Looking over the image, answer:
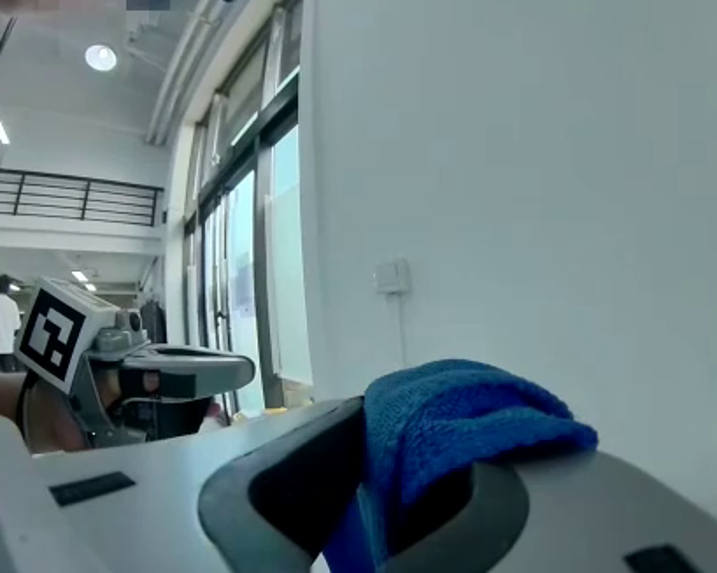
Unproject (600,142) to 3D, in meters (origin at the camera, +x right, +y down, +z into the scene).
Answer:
(0.452, -0.265, 0.341)

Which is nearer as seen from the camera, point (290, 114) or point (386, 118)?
point (386, 118)

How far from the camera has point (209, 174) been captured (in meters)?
2.70

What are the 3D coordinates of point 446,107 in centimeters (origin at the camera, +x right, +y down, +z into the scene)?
(21.7, -44.9, 55.9)

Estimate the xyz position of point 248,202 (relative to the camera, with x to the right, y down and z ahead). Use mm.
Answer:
(-947, -708, 2104)

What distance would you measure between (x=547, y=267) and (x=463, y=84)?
1.590 ft

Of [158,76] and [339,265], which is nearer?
[339,265]

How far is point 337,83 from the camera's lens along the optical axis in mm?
844

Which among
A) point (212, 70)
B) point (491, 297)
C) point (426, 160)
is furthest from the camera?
point (212, 70)

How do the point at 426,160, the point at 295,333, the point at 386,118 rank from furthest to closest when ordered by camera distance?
the point at 295,333
the point at 386,118
the point at 426,160

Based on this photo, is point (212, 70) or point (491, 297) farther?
point (212, 70)

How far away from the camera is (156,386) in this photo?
17.1cm

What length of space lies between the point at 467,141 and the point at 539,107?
0.18 m

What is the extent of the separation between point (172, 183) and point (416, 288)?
4.67 m

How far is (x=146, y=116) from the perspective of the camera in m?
3.44

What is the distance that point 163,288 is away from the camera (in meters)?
3.54

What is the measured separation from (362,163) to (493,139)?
0.40 meters

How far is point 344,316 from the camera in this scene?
2.682 ft

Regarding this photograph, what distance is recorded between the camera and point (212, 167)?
8.332 feet

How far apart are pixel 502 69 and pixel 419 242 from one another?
0.47 m

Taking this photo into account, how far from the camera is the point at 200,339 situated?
2982mm

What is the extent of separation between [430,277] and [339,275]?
12.51 inches

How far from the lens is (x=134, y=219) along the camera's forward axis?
370.6 centimetres
